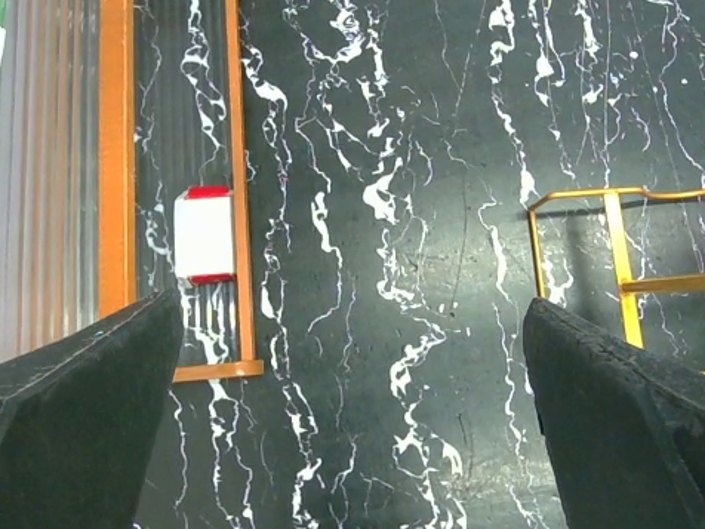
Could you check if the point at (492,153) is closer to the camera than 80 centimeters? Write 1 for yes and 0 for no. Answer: 1
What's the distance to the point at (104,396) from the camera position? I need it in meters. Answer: The camera is 0.108 meters from the point at (104,396).
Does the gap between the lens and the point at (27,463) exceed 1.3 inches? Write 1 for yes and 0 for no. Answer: 1
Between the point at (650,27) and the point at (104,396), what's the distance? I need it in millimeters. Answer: Roughly 554 millimeters in a straight line.
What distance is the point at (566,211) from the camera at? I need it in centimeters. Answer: Roughly 48.6 centimeters from the viewpoint.
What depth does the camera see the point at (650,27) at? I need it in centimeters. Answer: Somewhere near 50.1 centimeters.
